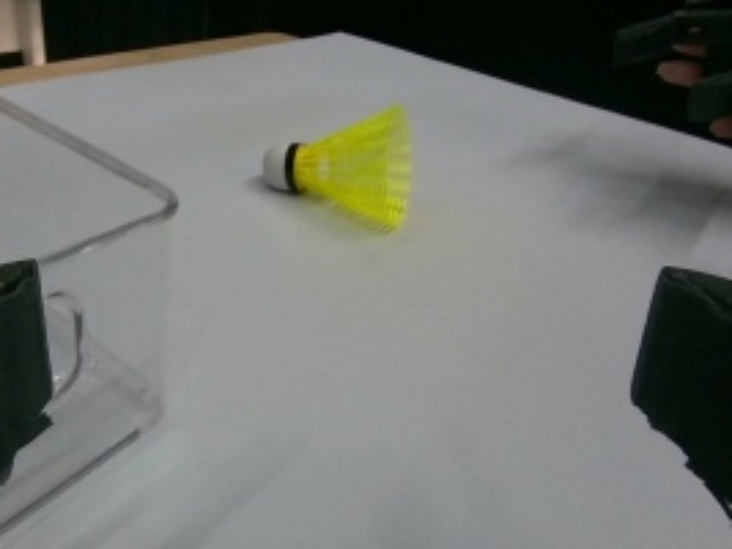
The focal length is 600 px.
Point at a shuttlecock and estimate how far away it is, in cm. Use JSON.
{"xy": [346, 168], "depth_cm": 31.8}
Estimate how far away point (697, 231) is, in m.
0.38
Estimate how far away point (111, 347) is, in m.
0.16
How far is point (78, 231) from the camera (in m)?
0.19
